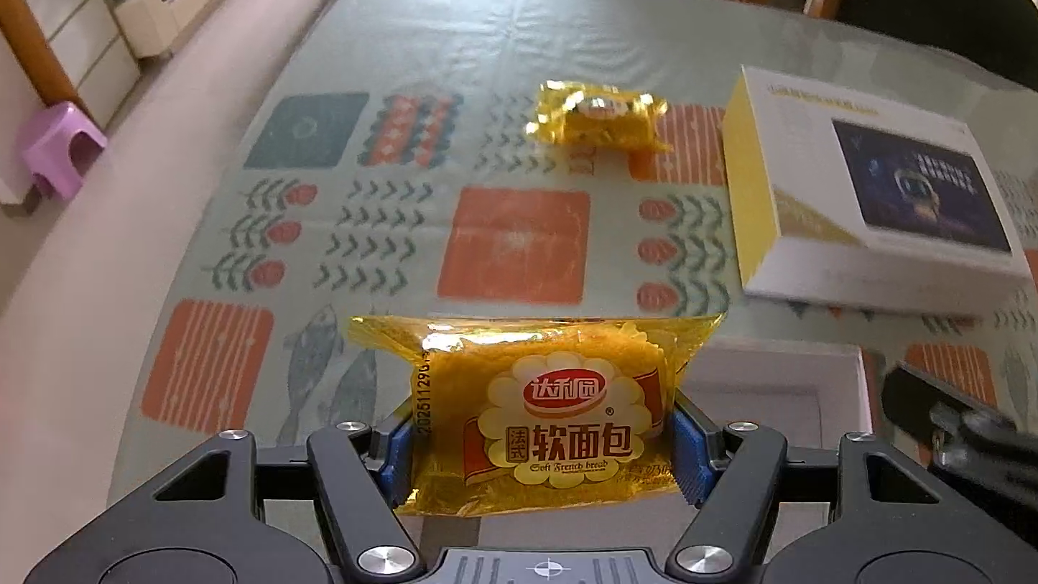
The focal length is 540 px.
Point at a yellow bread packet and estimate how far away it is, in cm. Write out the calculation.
Location: (531, 414)
Opposite edges: (535, 319), (535, 508)
Apparent span = 508 − 319 = 189 px
Actual span ≈ 4.5 cm
Distance from the camera = focal length × actual span / apparent span = 540 × 4.5 / 189 = 12.9 cm
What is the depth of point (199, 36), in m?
1.897
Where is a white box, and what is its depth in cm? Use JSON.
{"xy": [859, 200], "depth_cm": 33.0}
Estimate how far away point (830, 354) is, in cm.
27.2
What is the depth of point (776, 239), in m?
0.315
